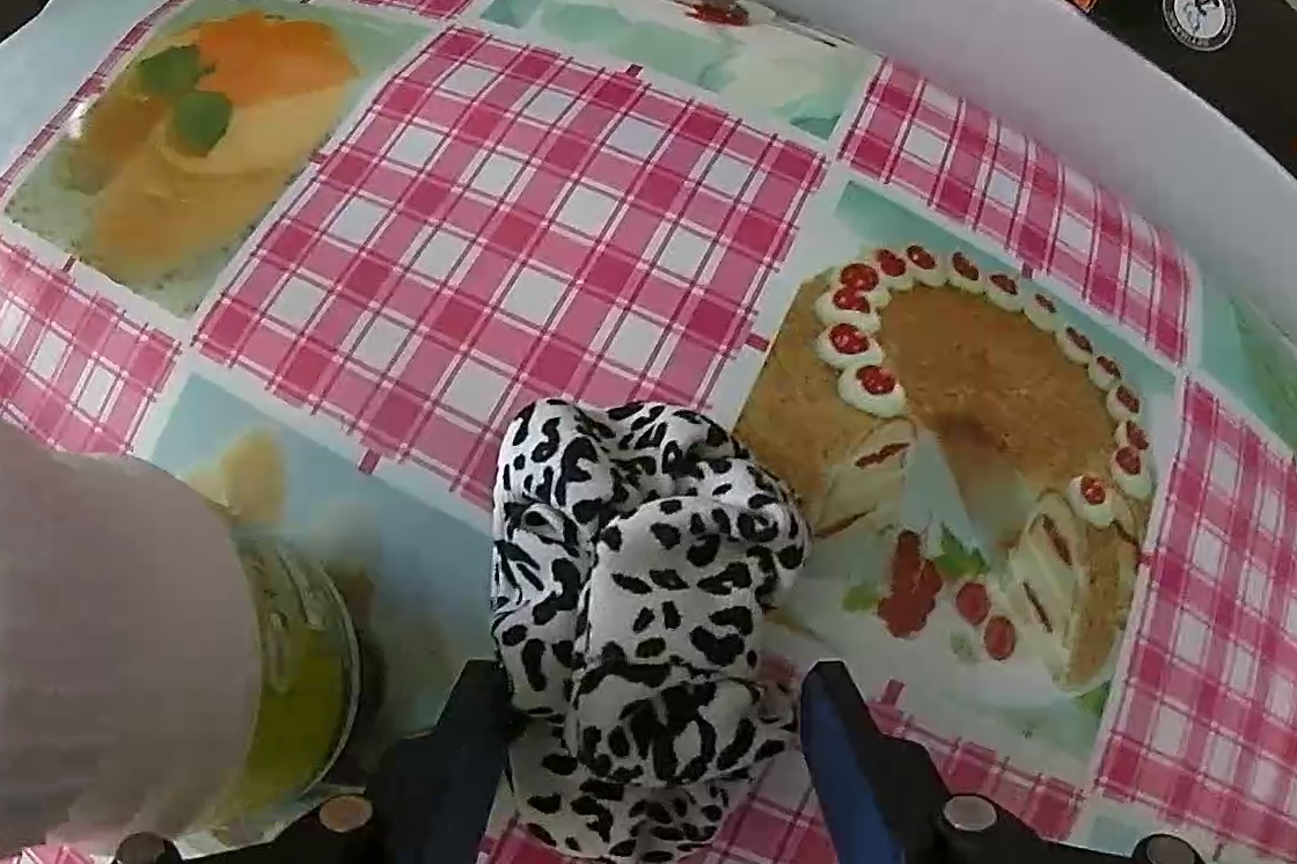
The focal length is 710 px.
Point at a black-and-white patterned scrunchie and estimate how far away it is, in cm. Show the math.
Position in the image: (649, 544)
Endpoints: (494, 634), (757, 643)
Apparent span = sqrt((757 - 494)^2 + (643 - 634)^2) = 263 px
True span ≈ 4.2 cm
Distance from the camera = focal length * true span / apparent span = 710 * 4.2 / 263 = 11.3 cm
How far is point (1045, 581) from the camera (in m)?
0.149
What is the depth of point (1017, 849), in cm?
6.8
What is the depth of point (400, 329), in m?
0.152
